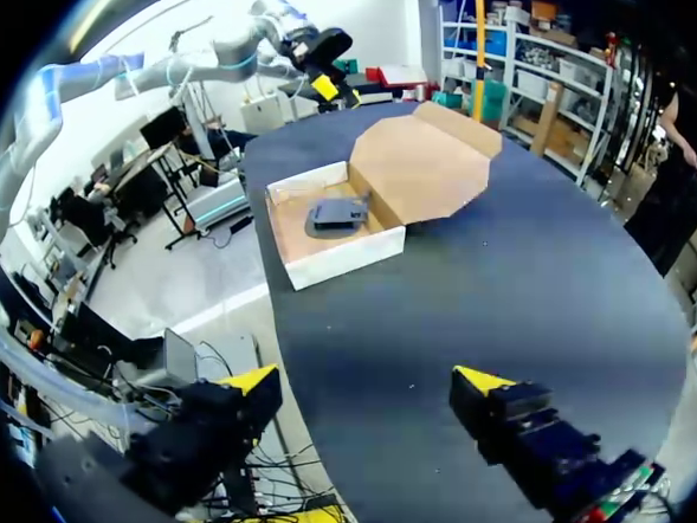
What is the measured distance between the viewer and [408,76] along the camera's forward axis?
117.1 centimetres

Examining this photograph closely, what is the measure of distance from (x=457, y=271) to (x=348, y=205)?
0.18m

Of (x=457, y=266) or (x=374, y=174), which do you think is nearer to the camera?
(x=457, y=266)

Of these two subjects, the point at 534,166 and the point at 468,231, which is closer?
the point at 468,231

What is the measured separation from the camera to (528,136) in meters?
1.98

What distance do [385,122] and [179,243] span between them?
76.83 inches

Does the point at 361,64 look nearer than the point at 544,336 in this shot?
No

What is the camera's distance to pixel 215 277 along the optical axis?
1.38 metres

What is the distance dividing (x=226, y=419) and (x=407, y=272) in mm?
257

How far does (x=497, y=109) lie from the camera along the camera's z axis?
6.765ft

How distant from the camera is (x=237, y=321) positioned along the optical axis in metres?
1.15

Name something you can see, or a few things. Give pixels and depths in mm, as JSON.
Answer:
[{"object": "box", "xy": [333, 259], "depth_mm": 277}]

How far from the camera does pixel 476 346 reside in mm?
217

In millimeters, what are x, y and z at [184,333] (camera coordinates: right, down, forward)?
(-933, 384, 1131)

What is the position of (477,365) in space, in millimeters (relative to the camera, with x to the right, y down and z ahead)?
(126, 101, 204)

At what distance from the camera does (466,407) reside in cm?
8.0

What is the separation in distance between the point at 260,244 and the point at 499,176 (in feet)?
1.53

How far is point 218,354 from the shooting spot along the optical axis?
0.93 m
